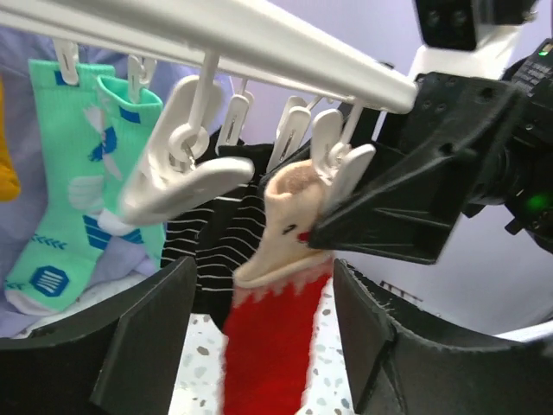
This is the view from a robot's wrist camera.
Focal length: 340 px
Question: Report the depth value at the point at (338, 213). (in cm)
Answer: 16.3 centimeters

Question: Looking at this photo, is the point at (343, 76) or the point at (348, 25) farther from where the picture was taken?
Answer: the point at (348, 25)

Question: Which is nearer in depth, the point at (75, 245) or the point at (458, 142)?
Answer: the point at (458, 142)

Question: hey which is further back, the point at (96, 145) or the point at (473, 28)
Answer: the point at (96, 145)

